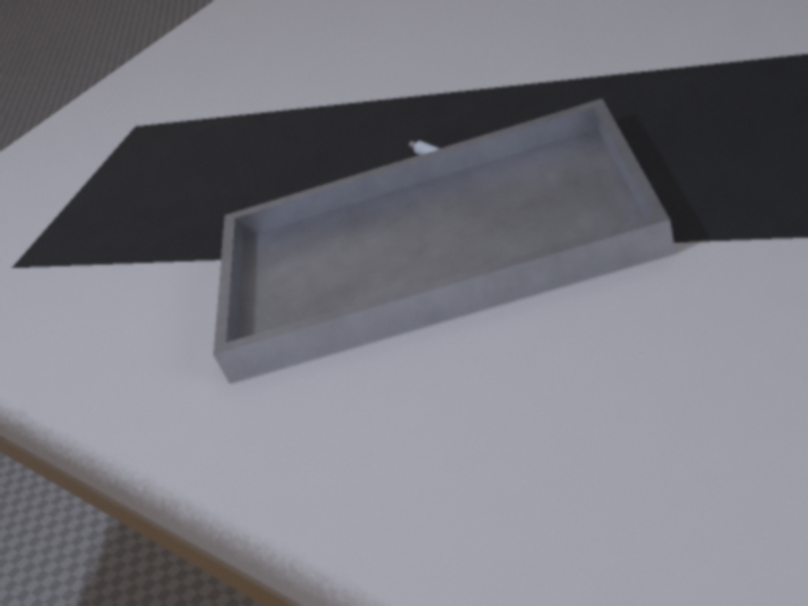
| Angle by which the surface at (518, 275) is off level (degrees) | 90° |
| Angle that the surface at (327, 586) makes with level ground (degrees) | 0° |
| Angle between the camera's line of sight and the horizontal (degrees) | 37° |
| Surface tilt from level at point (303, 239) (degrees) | 0° |
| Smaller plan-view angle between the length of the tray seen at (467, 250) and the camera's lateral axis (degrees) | 6° |
